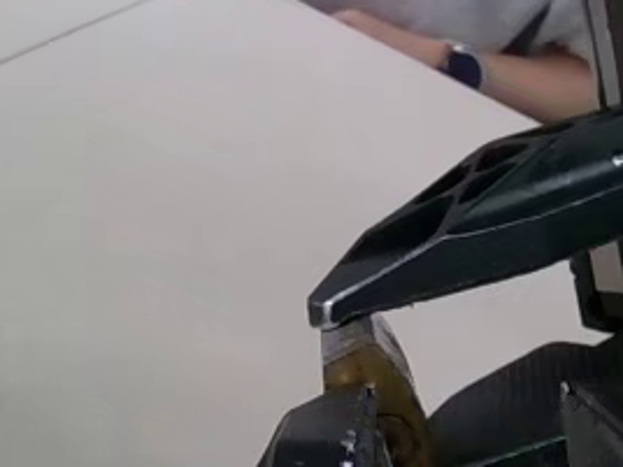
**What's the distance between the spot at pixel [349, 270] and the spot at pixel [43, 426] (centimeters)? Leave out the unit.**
15.0

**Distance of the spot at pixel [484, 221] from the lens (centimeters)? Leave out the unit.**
12.0

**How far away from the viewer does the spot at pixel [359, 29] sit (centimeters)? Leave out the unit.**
74.0

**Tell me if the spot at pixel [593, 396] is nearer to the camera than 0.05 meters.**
No.

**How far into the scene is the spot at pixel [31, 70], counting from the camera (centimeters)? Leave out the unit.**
39.7

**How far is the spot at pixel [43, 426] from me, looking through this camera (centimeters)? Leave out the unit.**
23.9

